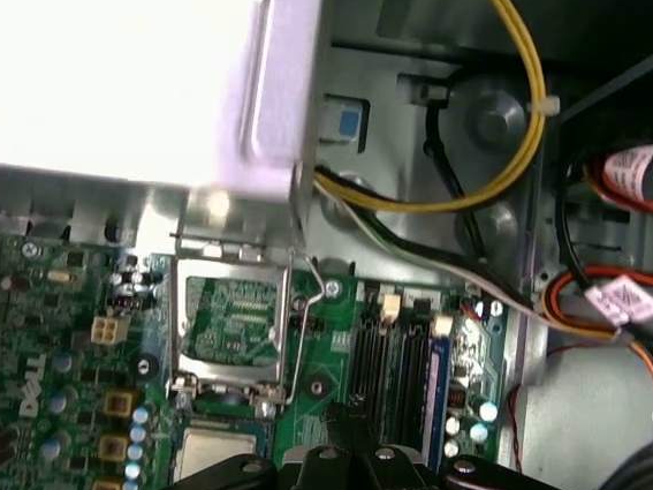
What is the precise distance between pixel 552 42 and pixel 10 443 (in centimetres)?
28.7

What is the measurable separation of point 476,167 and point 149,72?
0.186 m

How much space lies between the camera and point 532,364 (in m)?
0.209

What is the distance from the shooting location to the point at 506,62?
215mm

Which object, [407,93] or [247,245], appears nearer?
[247,245]

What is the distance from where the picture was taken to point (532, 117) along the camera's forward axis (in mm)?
141

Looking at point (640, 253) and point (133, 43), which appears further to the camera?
point (640, 253)

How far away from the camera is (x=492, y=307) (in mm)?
201

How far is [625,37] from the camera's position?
179 mm

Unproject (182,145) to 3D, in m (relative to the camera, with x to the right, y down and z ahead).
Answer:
(-0.019, -0.013, 0.060)

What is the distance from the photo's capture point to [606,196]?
6.21 inches

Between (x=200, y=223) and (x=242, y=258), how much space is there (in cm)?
6.2

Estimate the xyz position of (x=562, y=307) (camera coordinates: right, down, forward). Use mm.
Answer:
(94, 25, 180)

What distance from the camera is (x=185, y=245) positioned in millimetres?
204

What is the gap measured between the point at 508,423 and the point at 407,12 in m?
0.185

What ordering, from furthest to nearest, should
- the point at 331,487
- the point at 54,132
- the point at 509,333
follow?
the point at 509,333 → the point at 331,487 → the point at 54,132

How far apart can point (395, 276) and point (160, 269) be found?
10.5 cm

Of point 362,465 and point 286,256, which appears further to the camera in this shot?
point 286,256

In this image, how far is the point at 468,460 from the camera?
4.23 inches

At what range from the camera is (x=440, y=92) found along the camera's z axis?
215 mm

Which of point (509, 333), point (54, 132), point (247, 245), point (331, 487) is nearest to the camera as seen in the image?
point (54, 132)

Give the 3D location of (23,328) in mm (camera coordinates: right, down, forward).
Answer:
(-133, 36, 196)
